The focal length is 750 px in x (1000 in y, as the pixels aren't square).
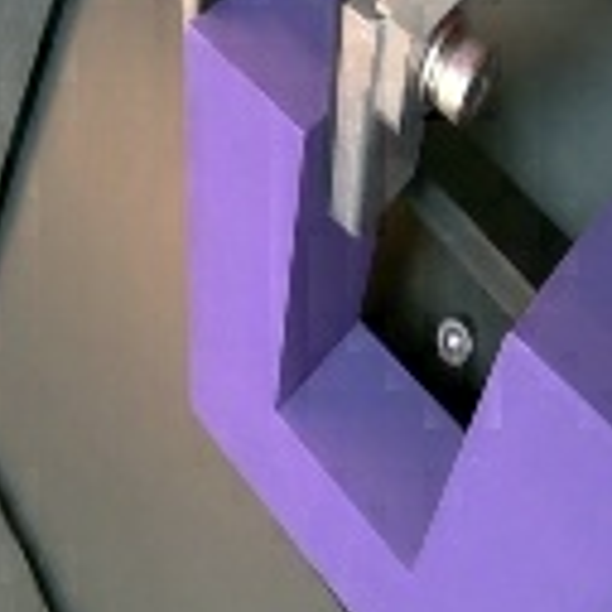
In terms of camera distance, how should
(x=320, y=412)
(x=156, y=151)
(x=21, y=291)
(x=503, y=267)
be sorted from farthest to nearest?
(x=21, y=291) → (x=156, y=151) → (x=320, y=412) → (x=503, y=267)

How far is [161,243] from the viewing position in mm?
281

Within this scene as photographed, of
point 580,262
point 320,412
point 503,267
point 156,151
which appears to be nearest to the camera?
point 580,262

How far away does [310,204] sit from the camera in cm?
13.8

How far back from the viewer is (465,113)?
0.368ft

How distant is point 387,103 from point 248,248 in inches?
1.88

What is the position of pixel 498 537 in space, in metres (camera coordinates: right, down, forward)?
(0.033, 0.030, 0.132)

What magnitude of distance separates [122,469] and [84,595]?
5.4 cm

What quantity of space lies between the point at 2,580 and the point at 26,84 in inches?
6.61

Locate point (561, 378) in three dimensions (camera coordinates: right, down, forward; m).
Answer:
(0.035, 0.007, 0.107)

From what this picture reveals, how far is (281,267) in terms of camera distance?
0.146m

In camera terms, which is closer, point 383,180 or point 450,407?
point 383,180

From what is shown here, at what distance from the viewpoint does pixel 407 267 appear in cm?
21.6

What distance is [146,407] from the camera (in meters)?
0.292

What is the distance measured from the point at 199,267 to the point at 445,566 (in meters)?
0.070

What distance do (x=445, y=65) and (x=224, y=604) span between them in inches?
8.04

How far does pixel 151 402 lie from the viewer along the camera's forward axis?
29.0 centimetres

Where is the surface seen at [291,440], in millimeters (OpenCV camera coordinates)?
(-4, 23, 175)

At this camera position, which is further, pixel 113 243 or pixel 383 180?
pixel 113 243

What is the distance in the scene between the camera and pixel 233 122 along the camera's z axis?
0.451 ft

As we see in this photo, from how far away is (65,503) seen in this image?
326 mm

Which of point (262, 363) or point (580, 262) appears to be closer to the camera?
point (580, 262)
